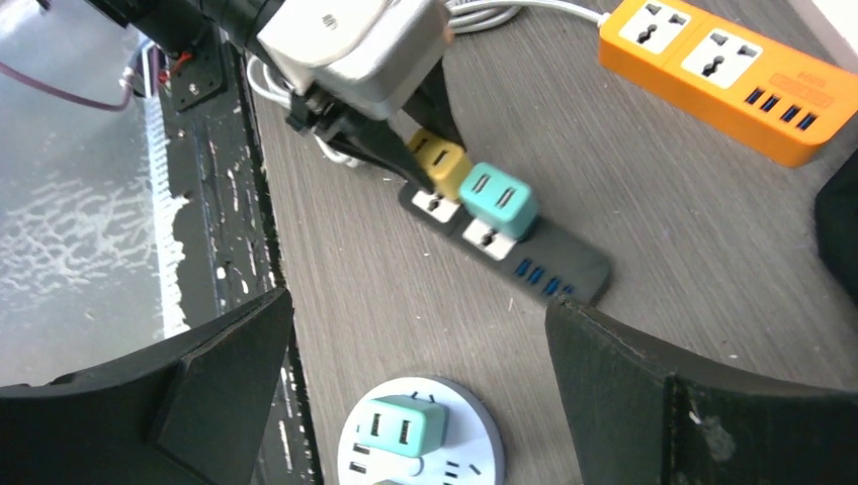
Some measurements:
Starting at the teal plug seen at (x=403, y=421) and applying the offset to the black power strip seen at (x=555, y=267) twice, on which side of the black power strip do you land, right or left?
Right.
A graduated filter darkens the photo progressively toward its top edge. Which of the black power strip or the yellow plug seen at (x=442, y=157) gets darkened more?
The yellow plug.
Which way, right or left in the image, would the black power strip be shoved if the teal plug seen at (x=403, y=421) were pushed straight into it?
Right.
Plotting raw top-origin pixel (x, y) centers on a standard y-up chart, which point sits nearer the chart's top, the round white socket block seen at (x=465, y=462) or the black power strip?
The round white socket block.
